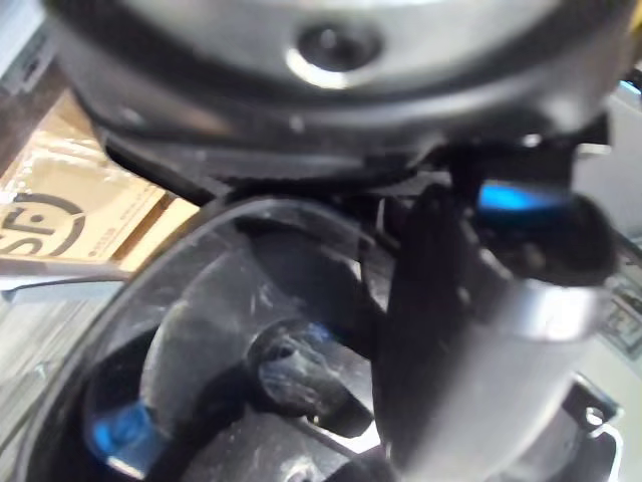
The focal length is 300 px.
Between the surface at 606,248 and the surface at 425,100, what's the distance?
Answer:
My estimate is 35 mm.
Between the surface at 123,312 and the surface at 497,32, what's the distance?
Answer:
My estimate is 94 mm.
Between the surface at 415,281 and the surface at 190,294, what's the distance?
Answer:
My estimate is 62 mm.
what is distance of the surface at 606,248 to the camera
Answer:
That's 44 mm.
